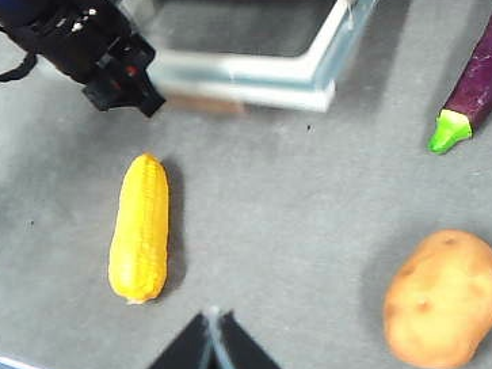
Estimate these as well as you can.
Q: how far is the hand from the potato at column 445, row 297 at the finger tips
[centimetres]
A: 26.8 centimeters
